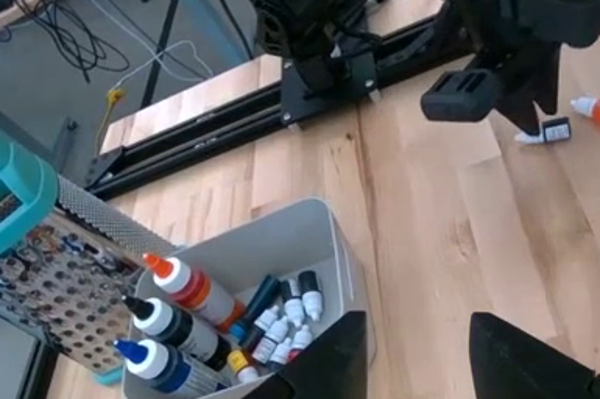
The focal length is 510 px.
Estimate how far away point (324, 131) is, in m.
0.602
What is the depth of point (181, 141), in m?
0.697
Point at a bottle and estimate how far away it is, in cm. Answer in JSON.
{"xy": [181, 279], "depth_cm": 42.0}
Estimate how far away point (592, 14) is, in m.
0.335
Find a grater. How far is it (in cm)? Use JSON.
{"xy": [33, 248], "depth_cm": 40.1}
